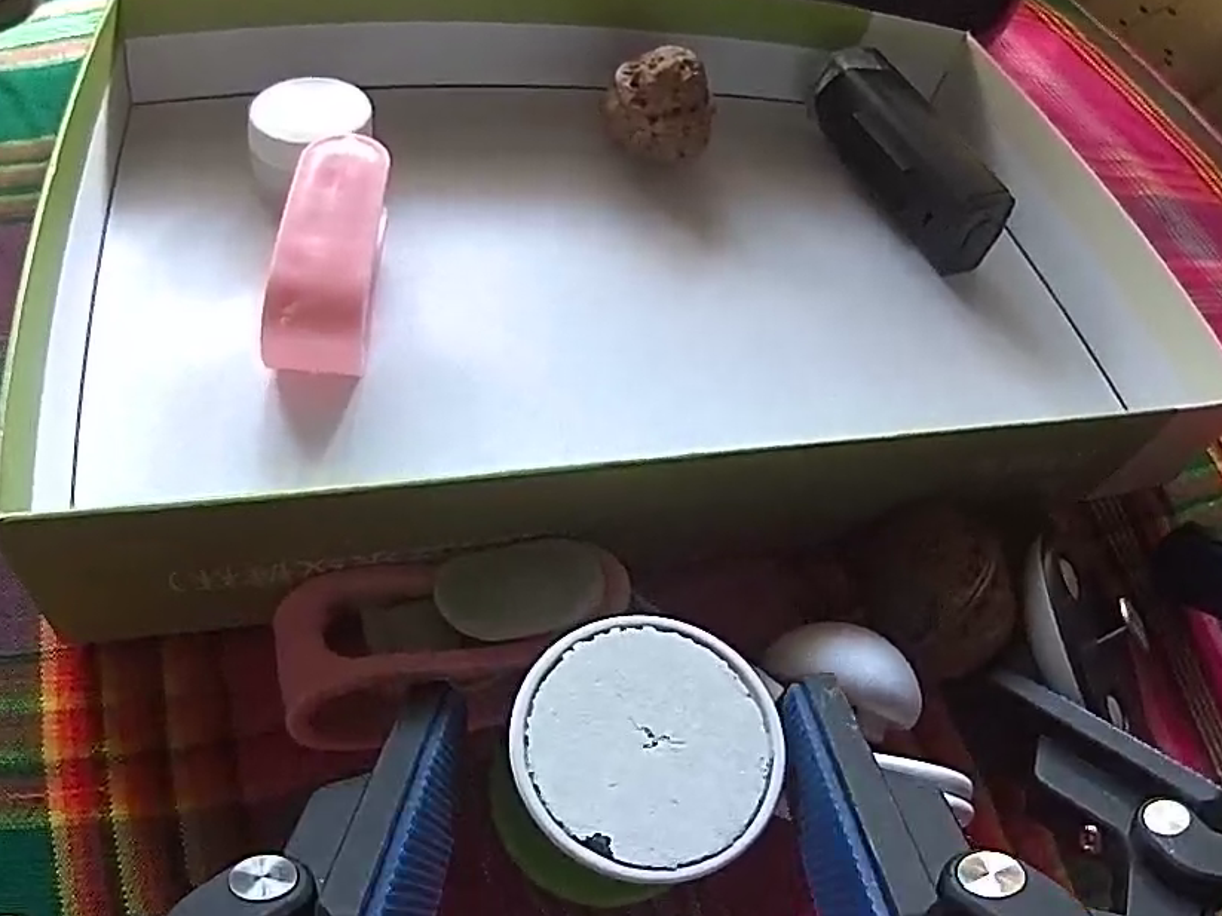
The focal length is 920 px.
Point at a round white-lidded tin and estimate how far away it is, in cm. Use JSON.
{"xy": [645, 744], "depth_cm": 10.4}
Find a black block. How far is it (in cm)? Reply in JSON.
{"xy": [912, 158], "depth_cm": 21.3}
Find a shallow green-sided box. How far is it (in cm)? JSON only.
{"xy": [474, 499], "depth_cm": 11.6}
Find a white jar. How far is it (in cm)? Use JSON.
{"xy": [311, 128], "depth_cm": 16.9}
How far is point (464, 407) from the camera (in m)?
0.162
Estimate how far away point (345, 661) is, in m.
0.112
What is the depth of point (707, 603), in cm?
15.3
